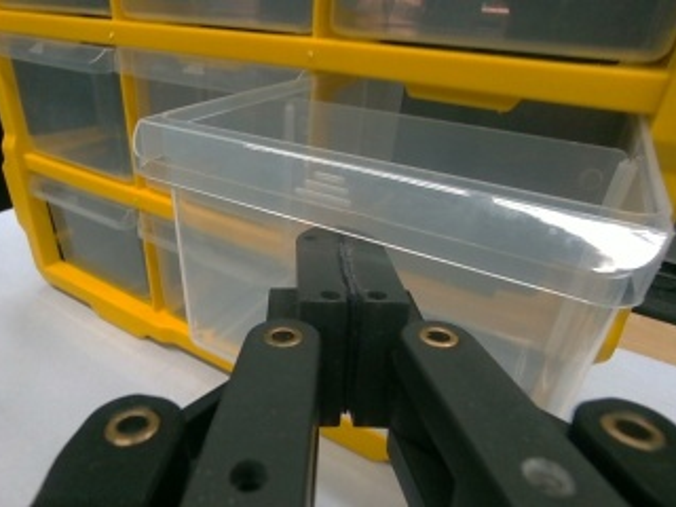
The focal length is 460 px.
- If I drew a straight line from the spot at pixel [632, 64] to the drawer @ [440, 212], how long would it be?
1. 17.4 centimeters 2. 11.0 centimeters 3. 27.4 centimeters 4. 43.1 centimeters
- 2. 11.0 centimeters
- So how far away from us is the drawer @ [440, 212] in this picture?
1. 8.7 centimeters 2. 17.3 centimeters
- 1. 8.7 centimeters
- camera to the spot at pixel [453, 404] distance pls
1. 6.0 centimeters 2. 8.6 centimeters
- 1. 6.0 centimeters
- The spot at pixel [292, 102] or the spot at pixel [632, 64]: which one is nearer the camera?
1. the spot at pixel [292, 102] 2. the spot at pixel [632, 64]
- 2. the spot at pixel [632, 64]
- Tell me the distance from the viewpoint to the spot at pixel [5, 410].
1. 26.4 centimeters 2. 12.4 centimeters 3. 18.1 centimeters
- 1. 26.4 centimeters
